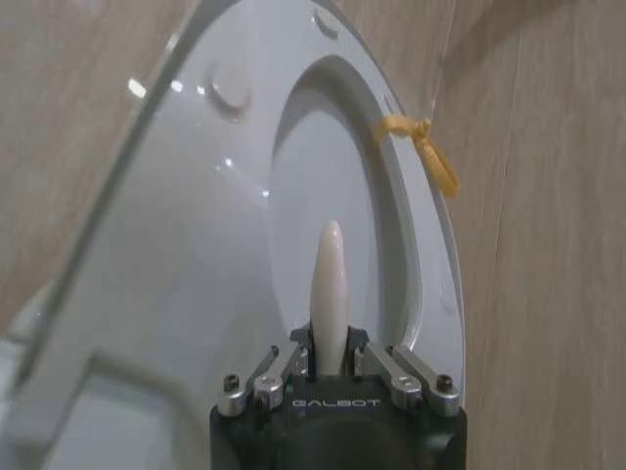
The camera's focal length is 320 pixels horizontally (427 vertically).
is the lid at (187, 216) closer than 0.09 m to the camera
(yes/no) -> no
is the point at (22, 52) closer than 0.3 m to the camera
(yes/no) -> no
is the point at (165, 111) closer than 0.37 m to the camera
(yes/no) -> yes
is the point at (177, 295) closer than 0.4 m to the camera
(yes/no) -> yes
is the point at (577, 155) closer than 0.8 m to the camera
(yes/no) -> yes
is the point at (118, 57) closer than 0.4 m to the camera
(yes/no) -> no
